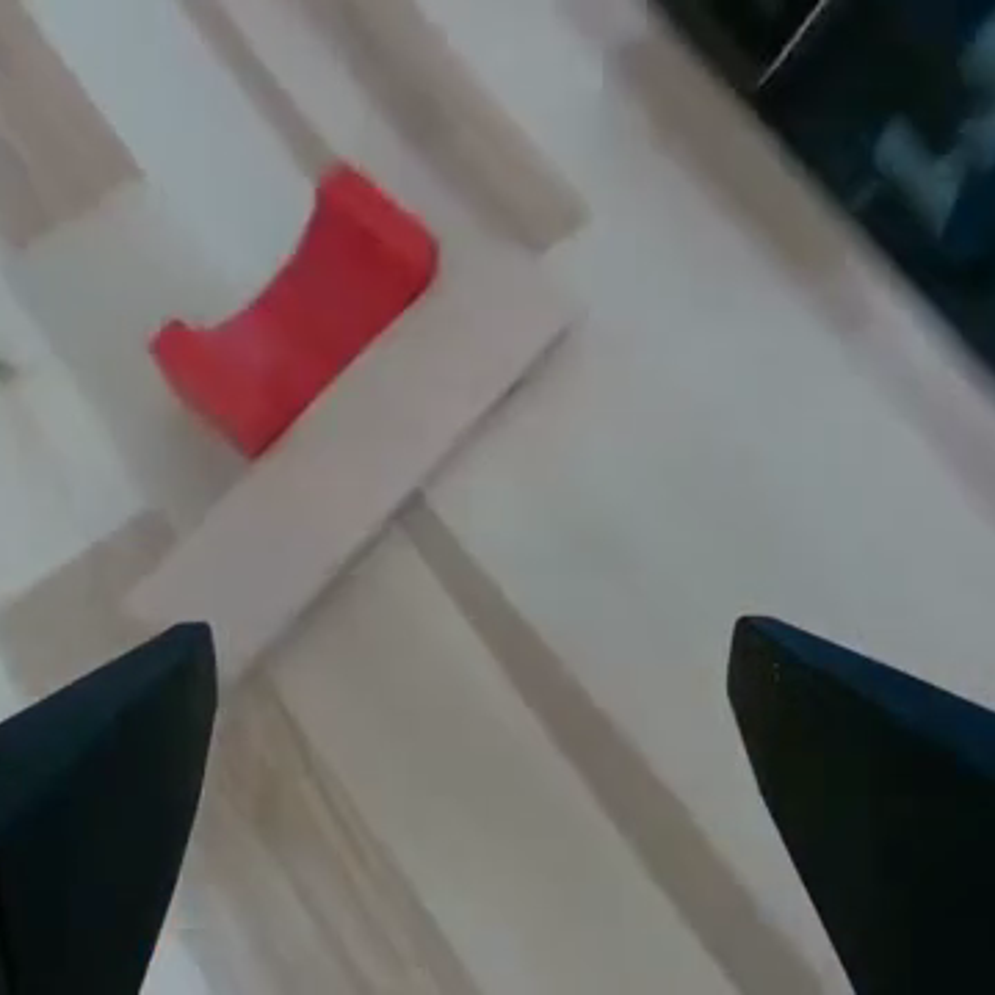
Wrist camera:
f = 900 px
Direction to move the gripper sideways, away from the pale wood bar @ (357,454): right.
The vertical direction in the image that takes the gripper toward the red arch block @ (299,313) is up.
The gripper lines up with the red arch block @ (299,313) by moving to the left.
